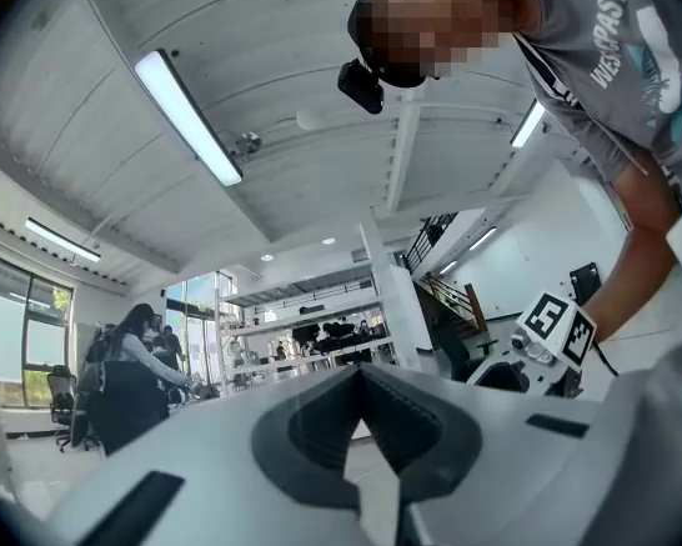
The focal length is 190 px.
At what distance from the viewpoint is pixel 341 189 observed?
251.8 cm

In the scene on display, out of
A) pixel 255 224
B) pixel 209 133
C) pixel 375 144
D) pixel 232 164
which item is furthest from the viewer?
pixel 255 224

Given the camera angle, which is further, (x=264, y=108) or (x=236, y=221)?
(x=236, y=221)

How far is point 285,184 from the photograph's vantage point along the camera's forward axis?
7.300 ft

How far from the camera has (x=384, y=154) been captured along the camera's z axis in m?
2.03

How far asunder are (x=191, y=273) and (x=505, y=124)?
18.617 ft

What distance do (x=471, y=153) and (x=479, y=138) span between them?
0.932 ft

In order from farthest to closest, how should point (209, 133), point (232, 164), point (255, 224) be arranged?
1. point (255, 224)
2. point (232, 164)
3. point (209, 133)

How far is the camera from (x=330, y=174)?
2.22 metres

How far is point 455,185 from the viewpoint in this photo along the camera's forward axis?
2.87 metres

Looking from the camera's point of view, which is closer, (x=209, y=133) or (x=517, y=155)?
(x=209, y=133)

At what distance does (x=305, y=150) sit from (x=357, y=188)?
0.97 m

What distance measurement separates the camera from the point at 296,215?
2869mm

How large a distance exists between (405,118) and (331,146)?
0.82 m

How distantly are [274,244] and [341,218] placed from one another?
1.22 meters

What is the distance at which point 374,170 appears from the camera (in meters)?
2.28

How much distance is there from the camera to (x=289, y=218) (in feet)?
9.47

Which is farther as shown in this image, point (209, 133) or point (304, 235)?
point (304, 235)

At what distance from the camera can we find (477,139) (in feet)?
6.24

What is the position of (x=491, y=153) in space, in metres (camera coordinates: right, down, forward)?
(2.321, -1.917, 2.134)

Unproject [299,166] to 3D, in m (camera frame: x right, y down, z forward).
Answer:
(-0.501, -1.223, 2.013)

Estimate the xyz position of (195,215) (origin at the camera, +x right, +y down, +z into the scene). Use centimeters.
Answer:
(-200.8, -77.7, 223.6)

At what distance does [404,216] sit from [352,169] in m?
1.45
